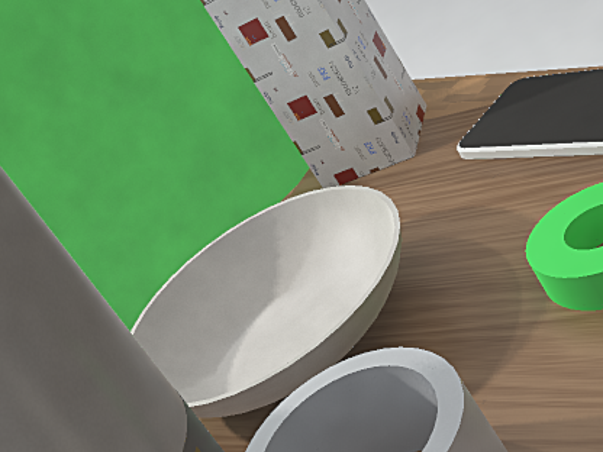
The real-world distance between the surface at x=135, y=57 and the bowl seen at x=274, y=300 is approximately 32.3 centimeters.
The scene depth at the surface at x=341, y=70 is 66.3 centimeters.
Along the camera's viewing axis, the bowl seen at x=274, y=300 is 62.8 centimeters out.
The surface at x=332, y=406 is at a depth of 45.8 centimeters.
